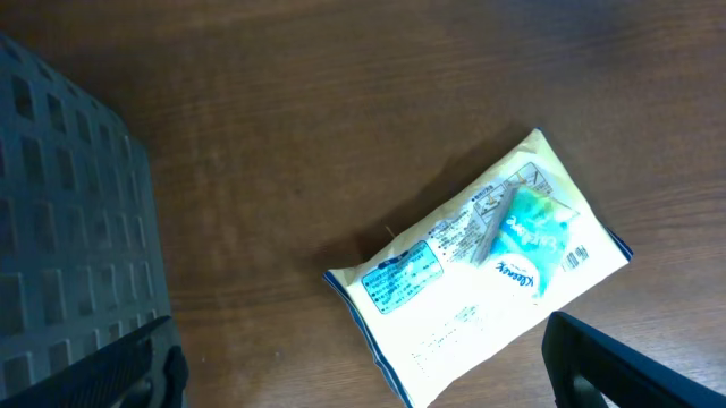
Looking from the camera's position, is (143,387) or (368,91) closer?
(143,387)

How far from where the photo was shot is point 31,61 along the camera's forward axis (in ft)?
0.675

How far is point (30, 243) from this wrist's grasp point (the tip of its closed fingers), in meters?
0.181

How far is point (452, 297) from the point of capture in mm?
284

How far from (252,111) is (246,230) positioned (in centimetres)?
11.0

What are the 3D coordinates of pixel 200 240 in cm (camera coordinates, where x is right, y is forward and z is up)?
(-14.7, 32.9, -3.2)

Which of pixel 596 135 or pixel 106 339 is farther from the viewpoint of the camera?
pixel 596 135

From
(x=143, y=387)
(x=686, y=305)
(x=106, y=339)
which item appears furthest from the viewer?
(x=686, y=305)

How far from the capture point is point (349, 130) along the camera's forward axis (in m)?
0.335

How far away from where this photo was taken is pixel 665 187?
320mm

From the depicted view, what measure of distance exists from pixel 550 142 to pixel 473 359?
0.200 metres

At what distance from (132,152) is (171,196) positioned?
4.9 cm

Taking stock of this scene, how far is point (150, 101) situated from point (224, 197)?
0.118 metres

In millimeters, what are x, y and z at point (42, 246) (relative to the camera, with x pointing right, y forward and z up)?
(-163, 185, -21)

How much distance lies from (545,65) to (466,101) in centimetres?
8.0

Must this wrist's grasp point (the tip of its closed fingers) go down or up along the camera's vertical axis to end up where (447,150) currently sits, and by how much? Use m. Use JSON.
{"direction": "up", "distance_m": 0.083}

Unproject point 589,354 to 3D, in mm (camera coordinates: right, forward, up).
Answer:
(45, 74, -30)

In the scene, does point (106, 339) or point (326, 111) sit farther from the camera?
point (326, 111)

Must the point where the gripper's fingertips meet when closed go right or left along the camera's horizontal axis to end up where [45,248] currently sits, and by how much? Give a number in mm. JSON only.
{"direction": "left", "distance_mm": 163}

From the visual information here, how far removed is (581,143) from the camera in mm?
327

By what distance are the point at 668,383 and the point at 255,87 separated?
0.349 m

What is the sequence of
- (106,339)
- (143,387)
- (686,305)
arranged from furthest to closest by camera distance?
(686,305), (106,339), (143,387)

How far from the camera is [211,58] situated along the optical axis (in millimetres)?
347

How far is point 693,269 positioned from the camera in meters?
0.313

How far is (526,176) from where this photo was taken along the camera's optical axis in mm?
300

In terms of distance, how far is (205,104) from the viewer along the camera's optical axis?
1.122 feet

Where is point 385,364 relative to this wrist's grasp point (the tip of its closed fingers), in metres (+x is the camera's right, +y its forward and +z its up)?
(0.017, 0.188, -0.089)
